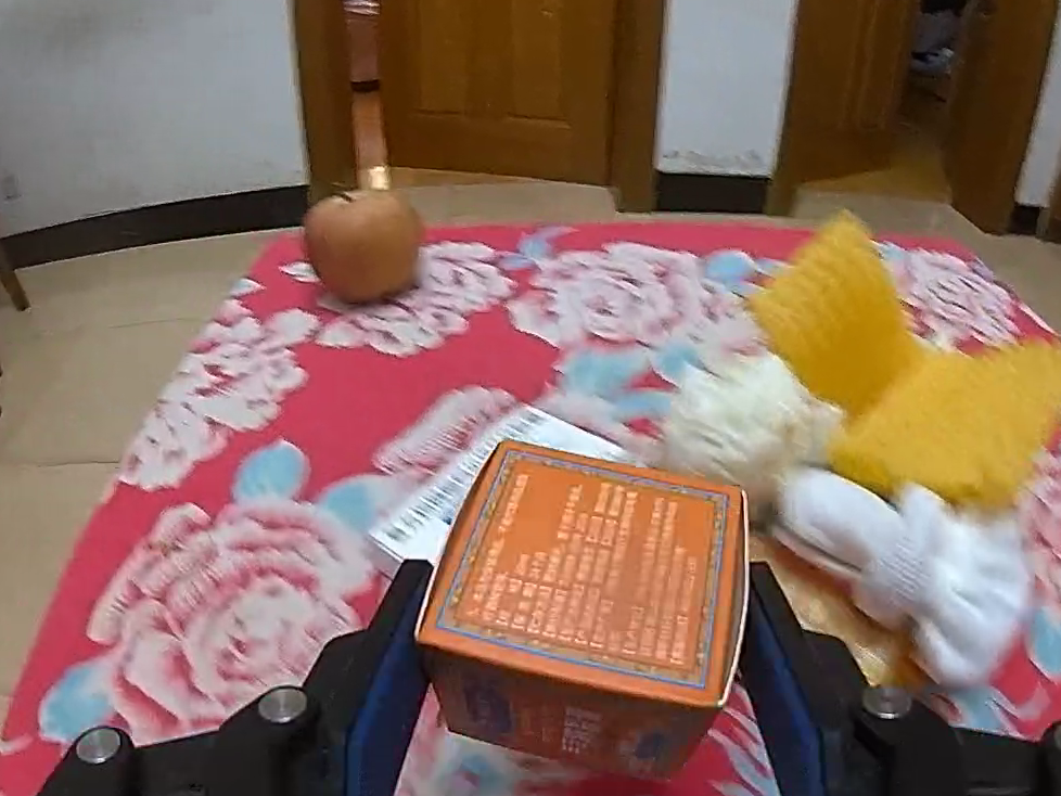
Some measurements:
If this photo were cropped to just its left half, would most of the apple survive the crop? Yes
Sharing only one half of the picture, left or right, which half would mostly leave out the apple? Right
